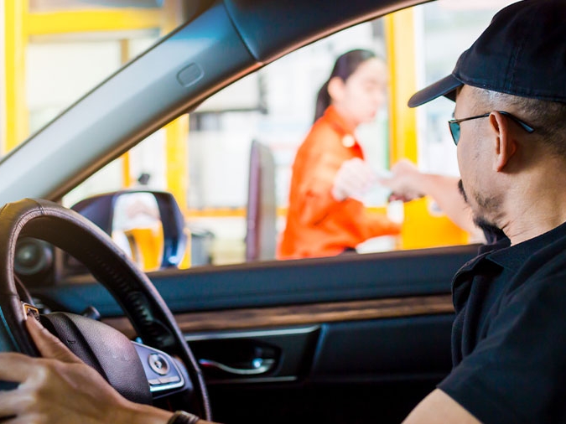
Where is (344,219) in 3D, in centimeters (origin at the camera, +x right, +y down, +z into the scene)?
(31, 4, 359)

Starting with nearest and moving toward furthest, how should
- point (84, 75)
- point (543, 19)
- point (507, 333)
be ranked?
point (507, 333)
point (543, 19)
point (84, 75)

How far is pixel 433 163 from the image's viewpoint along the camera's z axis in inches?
157

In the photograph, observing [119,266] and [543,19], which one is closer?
[543,19]

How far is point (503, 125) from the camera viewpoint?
1.10 m

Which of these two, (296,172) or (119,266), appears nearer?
(119,266)

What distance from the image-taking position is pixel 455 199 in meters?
2.71

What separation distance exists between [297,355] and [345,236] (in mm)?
1580

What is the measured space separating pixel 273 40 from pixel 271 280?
752 millimetres

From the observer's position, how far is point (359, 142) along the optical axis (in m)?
4.00

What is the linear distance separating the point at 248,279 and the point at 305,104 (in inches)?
99.6

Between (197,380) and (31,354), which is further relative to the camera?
(197,380)

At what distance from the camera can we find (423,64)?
4017 mm

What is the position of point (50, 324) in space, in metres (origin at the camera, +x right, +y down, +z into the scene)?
(-0.35, 0.17, 1.09)

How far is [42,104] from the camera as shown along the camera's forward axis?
4595 mm

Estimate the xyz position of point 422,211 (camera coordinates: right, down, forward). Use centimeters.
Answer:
(78, 0, 397)

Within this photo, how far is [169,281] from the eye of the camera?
2.12 meters

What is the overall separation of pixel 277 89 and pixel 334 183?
3.49 ft

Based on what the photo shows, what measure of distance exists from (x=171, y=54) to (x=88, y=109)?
22cm

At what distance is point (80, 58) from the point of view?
445 centimetres

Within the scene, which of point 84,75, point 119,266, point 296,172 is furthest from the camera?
point 84,75

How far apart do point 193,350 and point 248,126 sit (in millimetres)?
2698

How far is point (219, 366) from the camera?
6.75ft
